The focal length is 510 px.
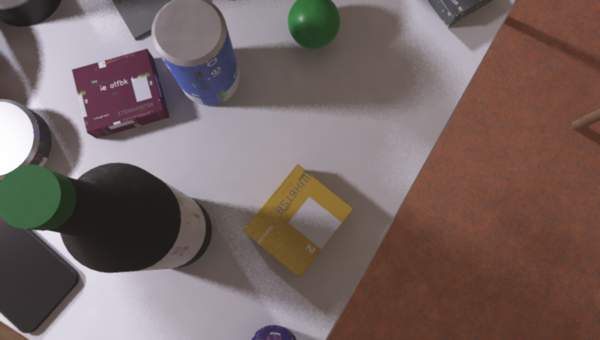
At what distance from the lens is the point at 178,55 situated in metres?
0.437

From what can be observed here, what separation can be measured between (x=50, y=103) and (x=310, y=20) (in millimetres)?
297

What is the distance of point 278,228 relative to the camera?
0.504 m

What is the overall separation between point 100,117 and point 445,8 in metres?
0.388

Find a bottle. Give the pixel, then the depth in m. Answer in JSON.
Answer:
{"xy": [109, 216], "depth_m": 0.296}

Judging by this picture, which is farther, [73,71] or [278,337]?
[73,71]

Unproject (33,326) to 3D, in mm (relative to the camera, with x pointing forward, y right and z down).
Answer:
(505, -266, 156)

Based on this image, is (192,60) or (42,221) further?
(192,60)

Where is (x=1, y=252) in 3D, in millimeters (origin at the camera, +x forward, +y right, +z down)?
(517, -306, 84)

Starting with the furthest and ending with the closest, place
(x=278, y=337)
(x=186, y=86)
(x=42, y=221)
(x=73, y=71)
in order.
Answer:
(x=73, y=71)
(x=186, y=86)
(x=278, y=337)
(x=42, y=221)

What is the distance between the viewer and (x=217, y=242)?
1.739ft

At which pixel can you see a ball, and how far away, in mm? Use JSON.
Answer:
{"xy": [313, 23], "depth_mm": 517}

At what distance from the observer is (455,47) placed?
22.50 inches

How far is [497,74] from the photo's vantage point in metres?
1.423

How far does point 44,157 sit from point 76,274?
12.7cm

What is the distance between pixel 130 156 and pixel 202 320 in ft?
0.621

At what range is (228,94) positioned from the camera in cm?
54.1

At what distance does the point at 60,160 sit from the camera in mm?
543

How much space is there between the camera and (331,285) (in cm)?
52.4

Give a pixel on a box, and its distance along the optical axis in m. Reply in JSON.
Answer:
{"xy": [298, 220], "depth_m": 0.506}
